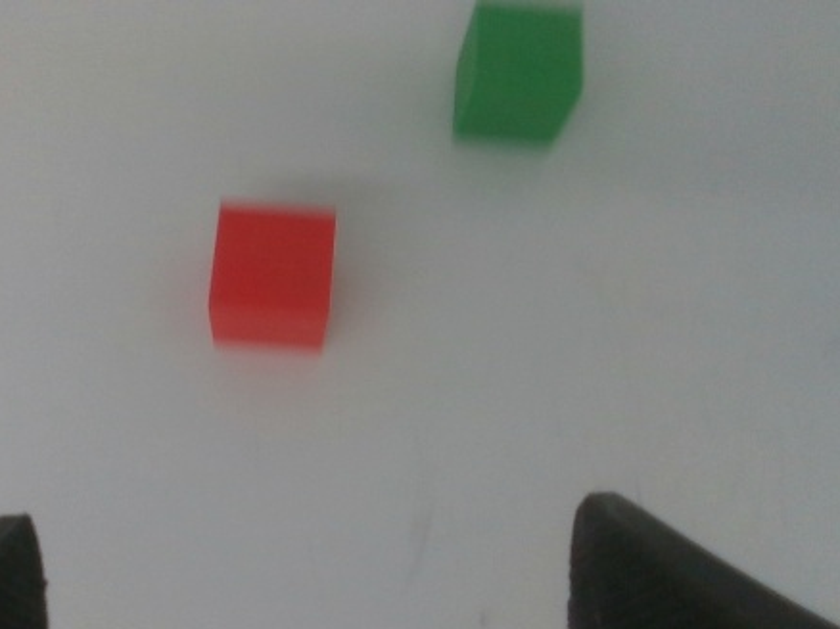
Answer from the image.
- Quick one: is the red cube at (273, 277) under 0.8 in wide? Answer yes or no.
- No
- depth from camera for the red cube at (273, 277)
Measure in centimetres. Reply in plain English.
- The red cube at (273, 277) sits 35.0 cm from the camera.
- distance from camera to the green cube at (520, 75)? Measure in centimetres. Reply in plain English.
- In this image, the depth of the green cube at (520, 75) is roughly 38.4 cm.
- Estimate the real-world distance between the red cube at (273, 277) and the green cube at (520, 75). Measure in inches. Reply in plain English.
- distance from the red cube at (273, 277) to the green cube at (520, 75) is roughly 5.7 in
